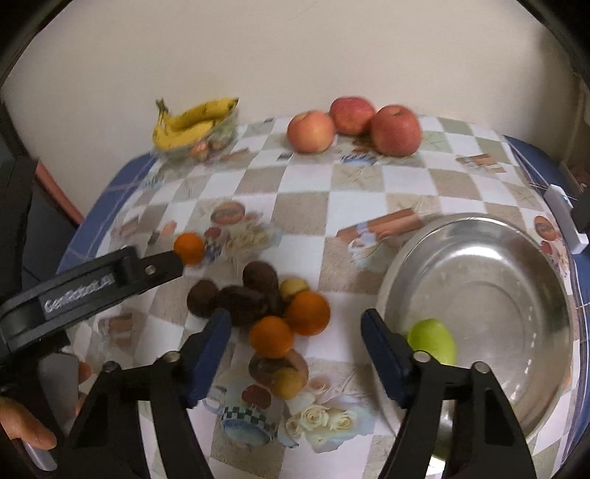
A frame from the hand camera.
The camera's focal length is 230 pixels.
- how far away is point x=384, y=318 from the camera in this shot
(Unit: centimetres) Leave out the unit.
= 14.9
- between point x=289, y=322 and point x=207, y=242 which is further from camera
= point x=207, y=242
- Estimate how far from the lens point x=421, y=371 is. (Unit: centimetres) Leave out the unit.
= 6.3
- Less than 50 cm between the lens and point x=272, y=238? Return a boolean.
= true
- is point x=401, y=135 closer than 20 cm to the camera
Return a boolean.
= false
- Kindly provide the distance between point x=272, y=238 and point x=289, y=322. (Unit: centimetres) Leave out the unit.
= 10.7
